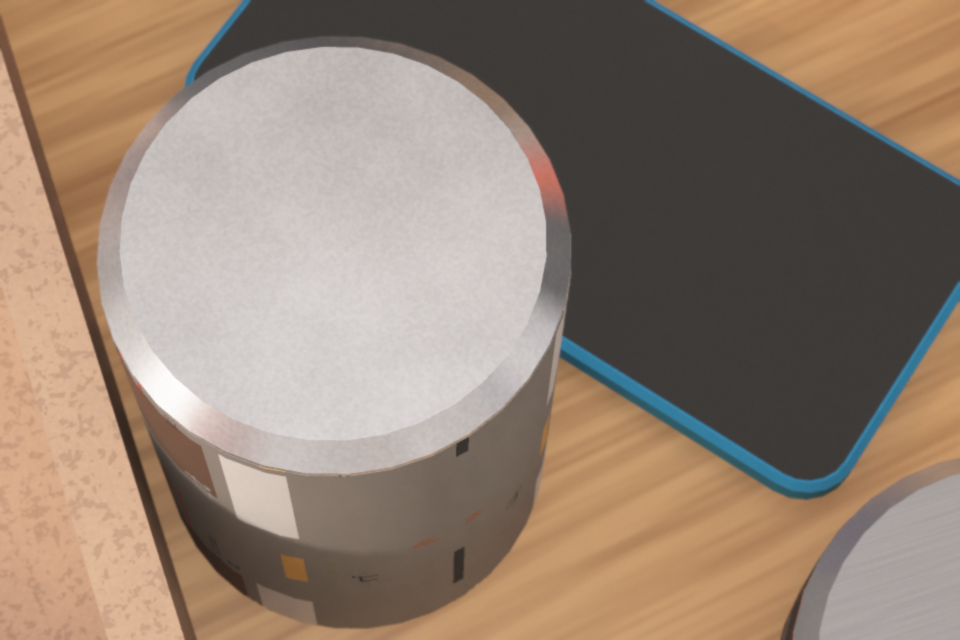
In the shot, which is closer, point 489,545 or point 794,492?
point 489,545

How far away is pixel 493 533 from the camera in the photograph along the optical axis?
1.388 ft

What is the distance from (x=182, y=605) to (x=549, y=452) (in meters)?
0.08

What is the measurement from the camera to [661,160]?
0.48 m

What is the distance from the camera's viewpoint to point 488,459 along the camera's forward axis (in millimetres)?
375

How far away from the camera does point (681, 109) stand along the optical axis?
482mm

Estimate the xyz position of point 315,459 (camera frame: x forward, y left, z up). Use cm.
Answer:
(35.0, 2.5, -2.1)

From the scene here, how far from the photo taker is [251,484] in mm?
364

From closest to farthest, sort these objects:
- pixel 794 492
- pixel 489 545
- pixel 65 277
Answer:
pixel 65 277, pixel 489 545, pixel 794 492

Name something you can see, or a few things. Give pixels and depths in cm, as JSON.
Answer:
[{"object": "can", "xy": [341, 322], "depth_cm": 35.6}]

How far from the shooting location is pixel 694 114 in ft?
1.58

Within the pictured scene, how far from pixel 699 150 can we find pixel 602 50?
3.0 cm

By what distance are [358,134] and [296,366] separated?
0.04 metres

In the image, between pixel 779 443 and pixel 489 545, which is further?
pixel 779 443

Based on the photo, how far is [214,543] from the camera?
423mm

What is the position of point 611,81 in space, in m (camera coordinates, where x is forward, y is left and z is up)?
(0.484, -0.027, 0.049)

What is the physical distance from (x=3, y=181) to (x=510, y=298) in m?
0.10

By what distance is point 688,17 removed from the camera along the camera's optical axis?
1.637ft
